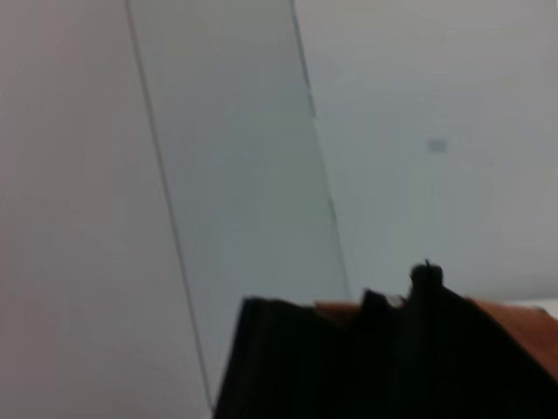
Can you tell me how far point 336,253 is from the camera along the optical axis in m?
0.914

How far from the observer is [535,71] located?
29.93 inches

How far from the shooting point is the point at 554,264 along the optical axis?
78.5 centimetres

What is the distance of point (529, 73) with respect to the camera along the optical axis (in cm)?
76.4

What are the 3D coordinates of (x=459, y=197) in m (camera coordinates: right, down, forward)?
(0.288, -0.022, 0.825)

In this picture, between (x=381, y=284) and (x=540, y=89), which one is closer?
(x=540, y=89)

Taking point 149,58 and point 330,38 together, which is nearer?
point 149,58

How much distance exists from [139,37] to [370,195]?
1.448ft

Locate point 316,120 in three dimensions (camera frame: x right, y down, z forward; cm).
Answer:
(7.4, -15.5, 89.3)

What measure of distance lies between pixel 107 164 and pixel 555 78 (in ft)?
2.023

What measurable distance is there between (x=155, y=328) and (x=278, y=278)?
0.249 m

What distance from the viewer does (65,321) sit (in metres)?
0.484

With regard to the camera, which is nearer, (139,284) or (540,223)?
(139,284)

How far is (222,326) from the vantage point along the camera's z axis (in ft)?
2.217

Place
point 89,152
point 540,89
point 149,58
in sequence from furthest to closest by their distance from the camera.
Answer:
point 540,89 > point 149,58 > point 89,152

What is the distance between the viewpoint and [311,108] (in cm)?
89.2

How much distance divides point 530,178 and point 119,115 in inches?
22.86

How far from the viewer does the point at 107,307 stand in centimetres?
52.8

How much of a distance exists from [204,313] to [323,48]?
1.584 ft

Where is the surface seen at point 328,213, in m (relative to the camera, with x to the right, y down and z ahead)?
(0.094, 0.002, 0.905)

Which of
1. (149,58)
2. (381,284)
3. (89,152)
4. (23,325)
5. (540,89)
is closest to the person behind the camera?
(23,325)

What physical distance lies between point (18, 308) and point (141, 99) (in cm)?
27.5

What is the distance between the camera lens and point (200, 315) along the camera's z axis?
25.40 inches
